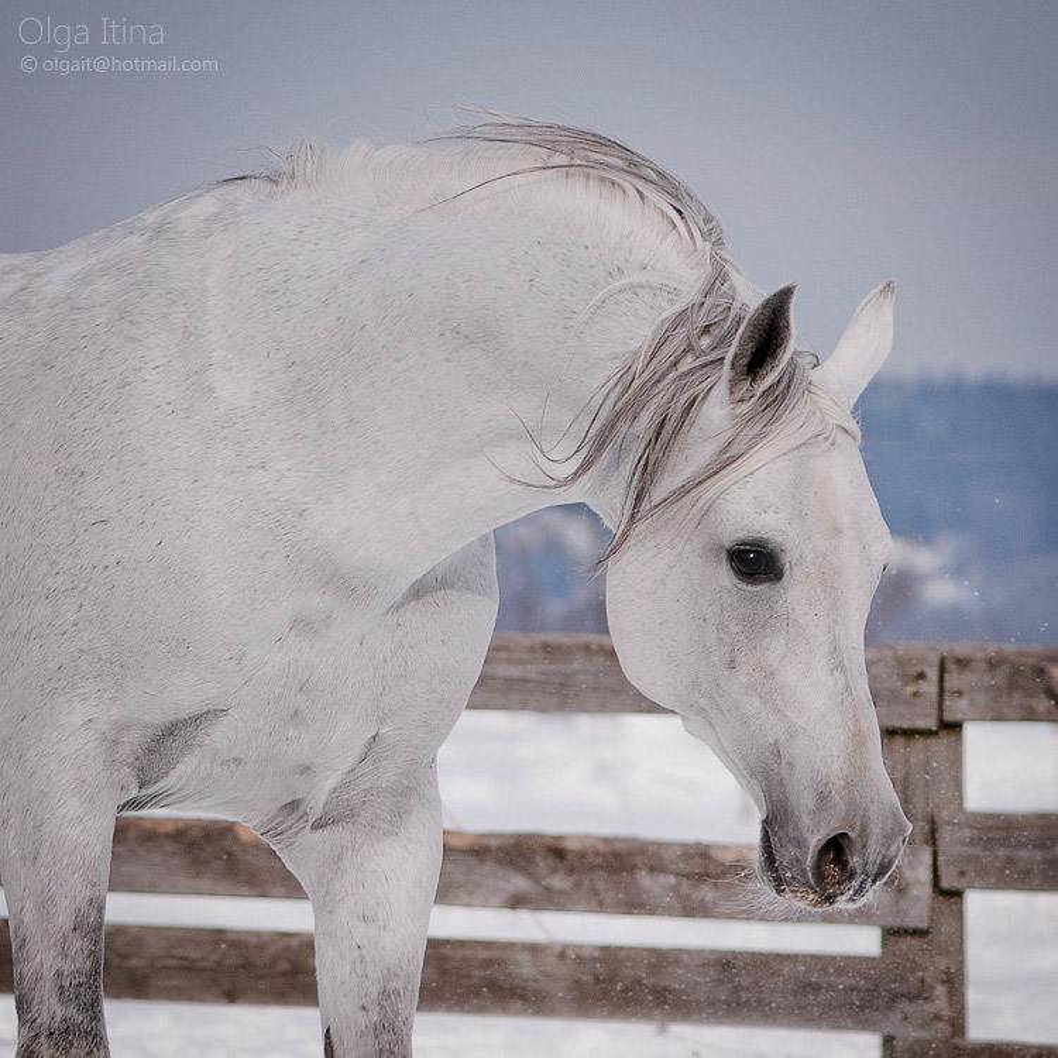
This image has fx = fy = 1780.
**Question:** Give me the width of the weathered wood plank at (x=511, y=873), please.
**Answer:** Around 0.15 m across.

